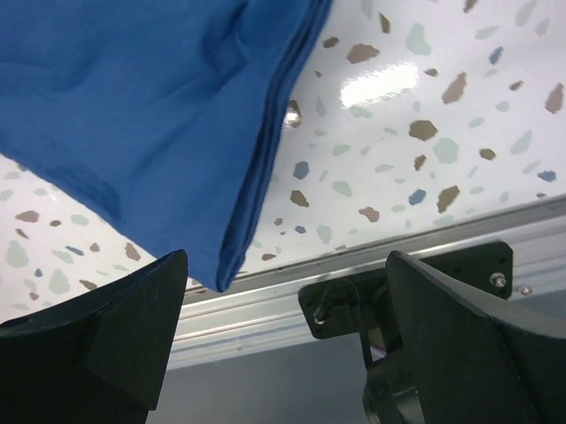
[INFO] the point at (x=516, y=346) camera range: 65 mm
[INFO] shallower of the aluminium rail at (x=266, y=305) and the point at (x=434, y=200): The point at (x=434, y=200)
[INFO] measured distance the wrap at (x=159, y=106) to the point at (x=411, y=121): 184 mm
